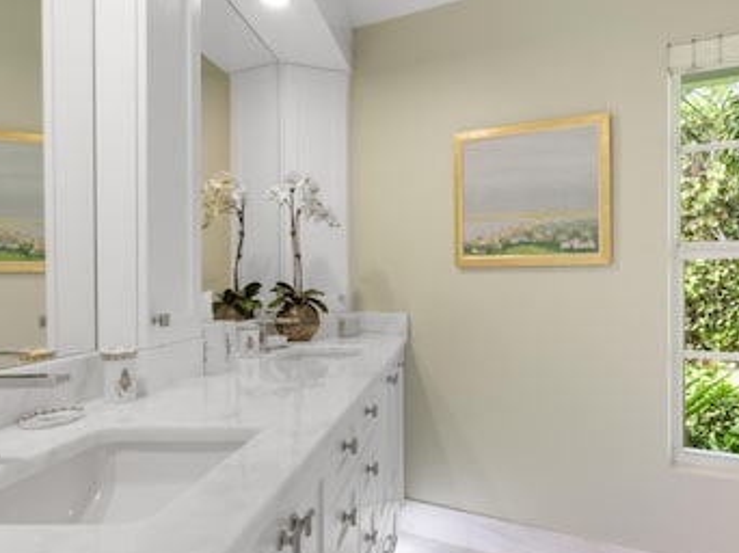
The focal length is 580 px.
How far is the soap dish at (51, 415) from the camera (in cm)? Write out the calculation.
Endpoints: (17, 425), (84, 411)
Physical span ≈ 13.7 cm
Span in pixels = √((84 − 17)² + (425 − 411)²) = 68 px
Distance = focal length × physical span / span in pixels = 580 × 13.7 / 68 = 116.9 cm
